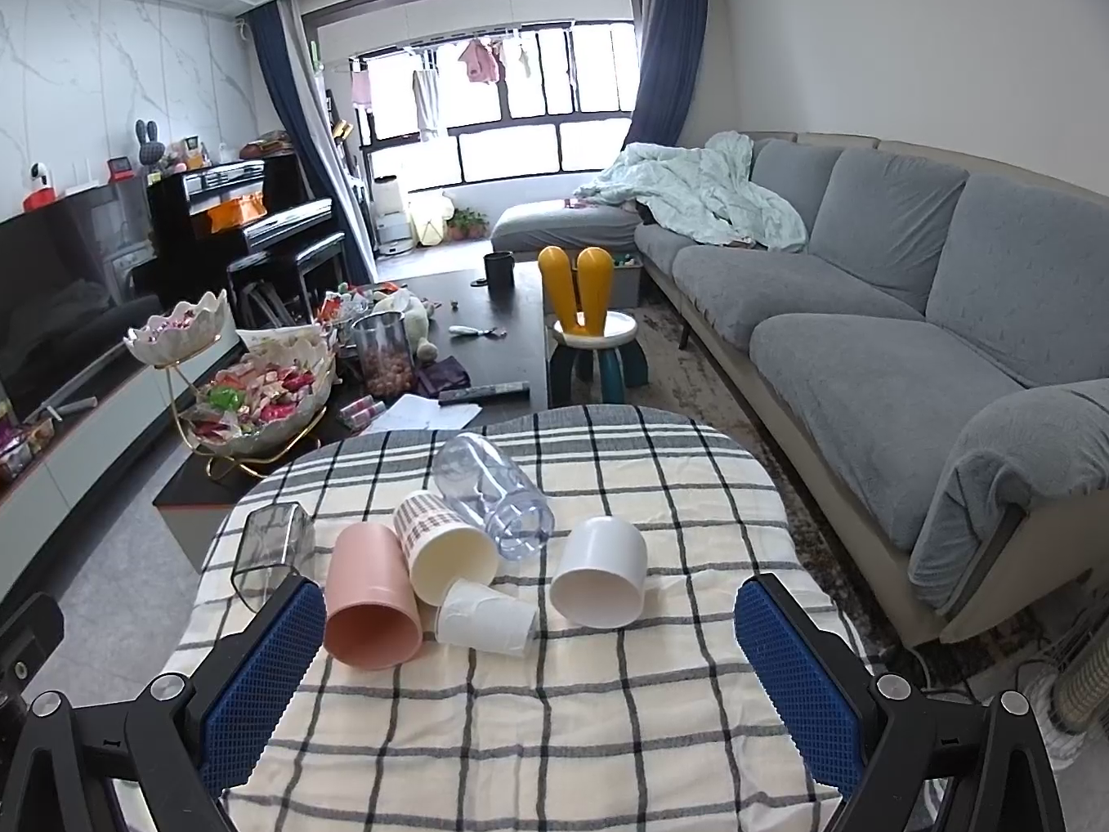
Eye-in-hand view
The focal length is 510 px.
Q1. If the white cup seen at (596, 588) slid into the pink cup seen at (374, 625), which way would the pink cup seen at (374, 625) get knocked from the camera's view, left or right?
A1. left

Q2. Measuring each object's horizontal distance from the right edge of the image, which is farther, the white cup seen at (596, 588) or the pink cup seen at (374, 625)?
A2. the pink cup

